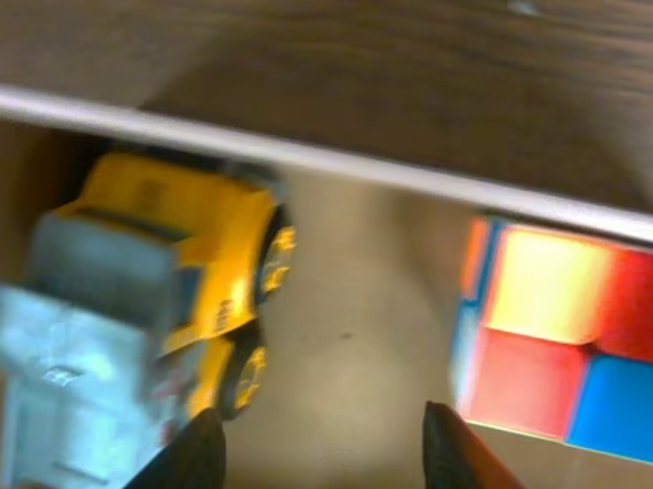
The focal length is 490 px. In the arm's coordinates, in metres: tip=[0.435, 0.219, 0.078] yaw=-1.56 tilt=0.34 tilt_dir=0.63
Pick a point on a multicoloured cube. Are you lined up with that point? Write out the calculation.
Multicoloured cube: pixel (594, 315)
Where the gripper would land: (357, 316)
Error right in the image ≈ 0.060 m
Error up in the image ≈ 0.018 m
Image right, in the arm's axes = (cos(yaw), sin(yaw)) = (cos(-1.56), sin(-1.56)) = (0.011, -1.000)
Image up, in the arm's axes = (-sin(yaw), cos(yaw)) = (1.000, 0.011)
Move = error right × image right + error up × image up = 0.060 × (0.011, -1.000) + 0.018 × (1.000, 0.011) = (0.019, -0.060) m
Goal = tip + move = (0.435, 0.219) + (0.019, -0.060) = (0.454, 0.159) m
Distance to move = √(0.019² + (-0.060)²) = 0.063 m
Lined up (within 0.02 m)? 0.063 ≥ 0.02, so no
